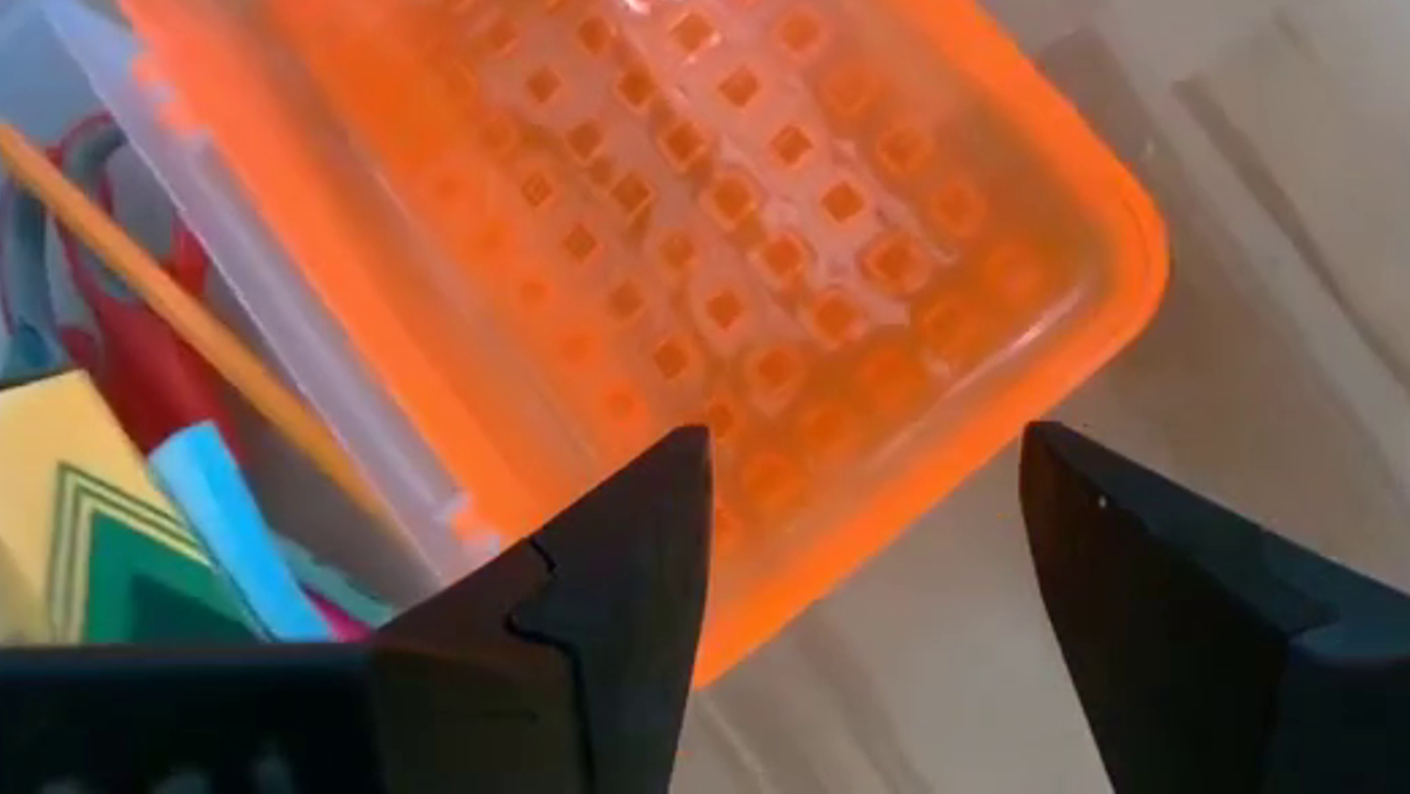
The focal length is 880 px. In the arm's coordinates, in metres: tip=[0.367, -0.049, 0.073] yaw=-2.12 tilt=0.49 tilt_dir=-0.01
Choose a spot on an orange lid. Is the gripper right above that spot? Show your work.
Orange lid: at (644, 228)
Spot straight below the gripper: (945, 418)
Gap right in the picture ~ -0.067 m
Gap up in the picture ~ 0.043 m
Picture right, in the arm's axes = (cos(yaw), sin(yaw)) = (cos(-2.12), sin(-2.12)) = (-0.522, -0.853)
Picture up, in the arm's axes = (-sin(yaw), cos(yaw)) = (0.853, -0.522)
Move = gap right * picture right + gap up * picture up = -0.067 * (-0.522, -0.853) + 0.043 * (0.853, -0.522) = (0.072, 0.035) m
New position = tip + move = (0.367, -0.049) + (0.072, 0.035) = (0.439, -0.014) m
Distance to move = sqrt(0.072**2 + 0.035**2) = 0.080 m
Lined up (within 0.02 m)? 0.080 >= 0.02, so no
